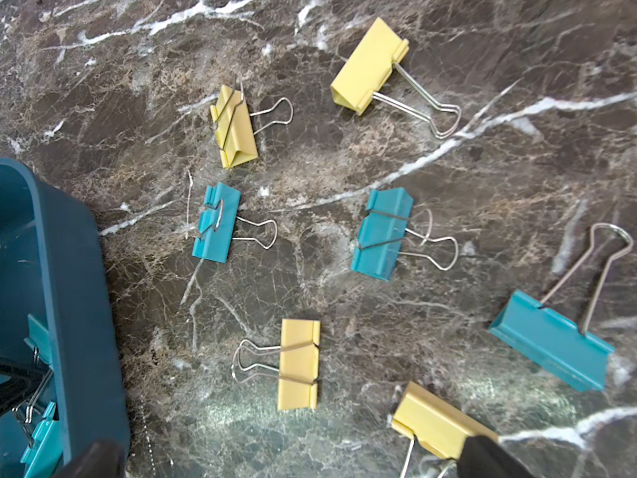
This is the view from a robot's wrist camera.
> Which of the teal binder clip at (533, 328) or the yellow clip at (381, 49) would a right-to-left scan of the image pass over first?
the teal binder clip
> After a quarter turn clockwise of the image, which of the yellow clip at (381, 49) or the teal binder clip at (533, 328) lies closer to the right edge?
the yellow clip
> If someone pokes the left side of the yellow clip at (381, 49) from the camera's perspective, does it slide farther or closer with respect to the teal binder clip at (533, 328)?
closer
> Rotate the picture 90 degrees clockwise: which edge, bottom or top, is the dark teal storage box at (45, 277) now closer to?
top
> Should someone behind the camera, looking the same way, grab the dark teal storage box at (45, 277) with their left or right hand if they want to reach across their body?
right
